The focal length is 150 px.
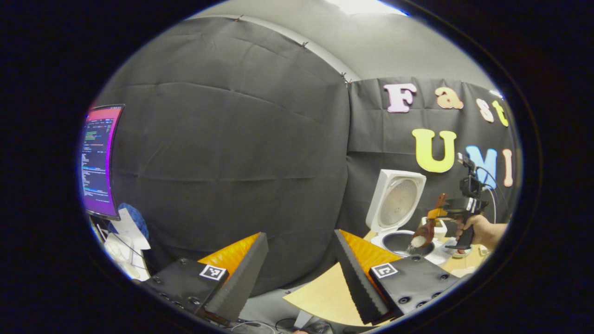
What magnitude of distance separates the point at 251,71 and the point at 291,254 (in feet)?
4.094

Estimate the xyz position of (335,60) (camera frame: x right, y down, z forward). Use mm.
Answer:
(725, -2422, 2073)

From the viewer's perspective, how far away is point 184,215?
427 millimetres

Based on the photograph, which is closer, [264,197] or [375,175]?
[264,197]

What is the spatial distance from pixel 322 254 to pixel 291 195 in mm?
755

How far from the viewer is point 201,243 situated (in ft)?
1.549

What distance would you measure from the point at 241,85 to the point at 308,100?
47.4 cm

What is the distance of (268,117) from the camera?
26.07 inches

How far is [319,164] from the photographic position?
3.123ft

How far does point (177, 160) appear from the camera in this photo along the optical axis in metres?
0.398

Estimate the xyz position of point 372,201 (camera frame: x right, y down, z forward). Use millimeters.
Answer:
(267, 129, 472)

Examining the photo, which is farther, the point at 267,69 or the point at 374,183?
the point at 374,183

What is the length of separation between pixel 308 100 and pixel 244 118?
48.8 cm

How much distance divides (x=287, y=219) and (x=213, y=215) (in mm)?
433

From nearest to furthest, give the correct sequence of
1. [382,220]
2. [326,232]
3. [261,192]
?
1. [382,220]
2. [261,192]
3. [326,232]

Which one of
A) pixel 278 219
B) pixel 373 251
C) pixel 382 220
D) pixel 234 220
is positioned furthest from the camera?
pixel 278 219

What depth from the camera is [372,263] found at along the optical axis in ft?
0.245

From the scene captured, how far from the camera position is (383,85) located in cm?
100.2

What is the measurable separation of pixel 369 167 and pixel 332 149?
32.9cm

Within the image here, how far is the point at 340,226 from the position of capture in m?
1.078

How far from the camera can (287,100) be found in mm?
744

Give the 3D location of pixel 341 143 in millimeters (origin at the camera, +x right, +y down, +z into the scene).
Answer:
(337, -228, 1105)

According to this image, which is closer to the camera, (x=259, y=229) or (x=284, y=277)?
(x=259, y=229)
